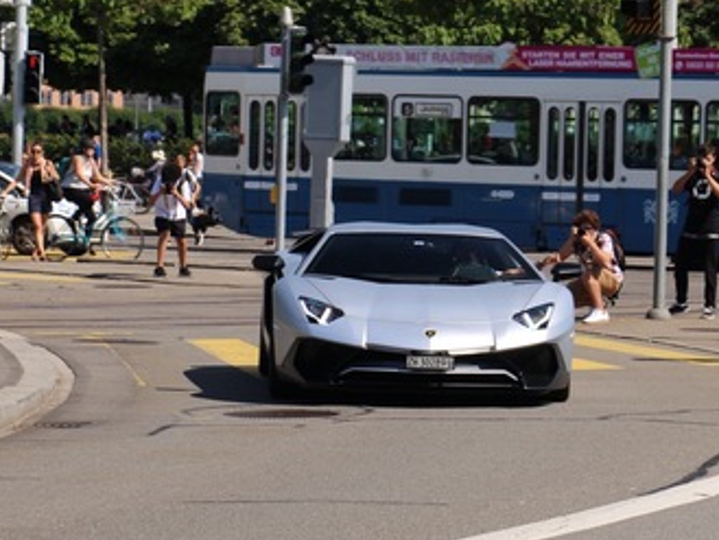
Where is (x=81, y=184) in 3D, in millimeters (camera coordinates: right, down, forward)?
(-4085, -1256, 33577)

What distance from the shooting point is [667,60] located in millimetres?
24414

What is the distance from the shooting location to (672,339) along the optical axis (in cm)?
2133

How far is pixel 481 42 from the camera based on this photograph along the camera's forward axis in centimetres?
6487

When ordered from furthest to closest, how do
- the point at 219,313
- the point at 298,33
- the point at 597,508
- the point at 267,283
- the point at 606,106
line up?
the point at 606,106 > the point at 298,33 > the point at 219,313 > the point at 267,283 > the point at 597,508

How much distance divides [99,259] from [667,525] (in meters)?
25.1

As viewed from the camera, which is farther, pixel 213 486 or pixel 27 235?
pixel 27 235

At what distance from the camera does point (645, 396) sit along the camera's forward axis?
1566 centimetres

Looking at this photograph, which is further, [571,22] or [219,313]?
[571,22]

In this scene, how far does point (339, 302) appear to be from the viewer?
14.8 metres

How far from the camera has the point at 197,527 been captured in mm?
9514

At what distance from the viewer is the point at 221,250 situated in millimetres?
39545

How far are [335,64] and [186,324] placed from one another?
8.79m

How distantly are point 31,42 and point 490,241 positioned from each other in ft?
210

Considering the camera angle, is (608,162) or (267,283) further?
(608,162)

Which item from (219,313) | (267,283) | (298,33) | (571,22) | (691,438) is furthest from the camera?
(571,22)

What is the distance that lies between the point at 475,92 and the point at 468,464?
90.3 feet

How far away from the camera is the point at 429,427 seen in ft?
44.6

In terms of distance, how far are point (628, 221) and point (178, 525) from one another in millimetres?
28867

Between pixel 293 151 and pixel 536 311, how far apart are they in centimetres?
2522

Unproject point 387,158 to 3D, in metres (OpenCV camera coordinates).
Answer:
(0.50, -1.95, 39.71)

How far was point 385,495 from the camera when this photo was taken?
10535mm

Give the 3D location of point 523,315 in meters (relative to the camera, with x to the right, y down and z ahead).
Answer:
(1.06, 0.30, 14.72)
